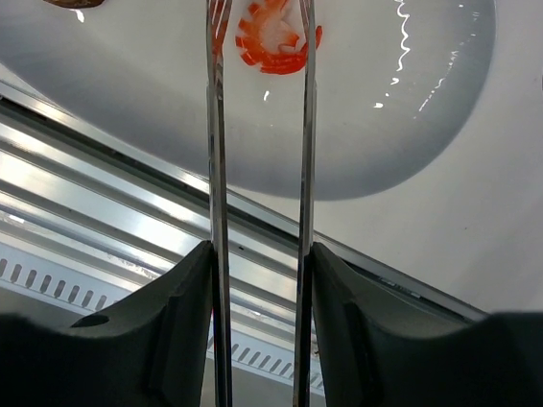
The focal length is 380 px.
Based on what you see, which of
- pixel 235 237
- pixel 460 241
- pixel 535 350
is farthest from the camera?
pixel 460 241

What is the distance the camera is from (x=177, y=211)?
27.2cm

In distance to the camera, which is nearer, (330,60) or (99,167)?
(330,60)

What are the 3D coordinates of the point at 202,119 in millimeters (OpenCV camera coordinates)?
(-43, -53, 234)

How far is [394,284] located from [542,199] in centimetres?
13.6

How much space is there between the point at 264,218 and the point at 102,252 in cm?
12.5

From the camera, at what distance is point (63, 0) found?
0.635 feet

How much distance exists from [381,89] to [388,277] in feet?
0.549

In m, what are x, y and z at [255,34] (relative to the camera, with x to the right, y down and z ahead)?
(-0.009, -0.097, 0.214)

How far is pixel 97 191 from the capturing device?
0.259 m

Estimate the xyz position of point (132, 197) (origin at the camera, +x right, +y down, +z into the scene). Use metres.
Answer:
(-0.098, -0.004, 0.264)

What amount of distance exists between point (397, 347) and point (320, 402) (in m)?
0.384

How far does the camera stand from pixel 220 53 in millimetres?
222

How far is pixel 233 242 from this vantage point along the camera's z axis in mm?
291

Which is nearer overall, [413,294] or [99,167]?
[99,167]

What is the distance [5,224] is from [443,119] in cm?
30.4

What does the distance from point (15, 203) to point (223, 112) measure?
0.158m

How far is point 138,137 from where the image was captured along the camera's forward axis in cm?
21.4

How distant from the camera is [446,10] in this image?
0.213 meters

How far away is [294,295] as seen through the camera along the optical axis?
319 mm

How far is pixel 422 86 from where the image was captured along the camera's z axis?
236 mm

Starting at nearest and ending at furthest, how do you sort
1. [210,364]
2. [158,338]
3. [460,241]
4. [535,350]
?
[535,350] < [158,338] < [460,241] < [210,364]

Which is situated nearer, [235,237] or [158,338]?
[158,338]
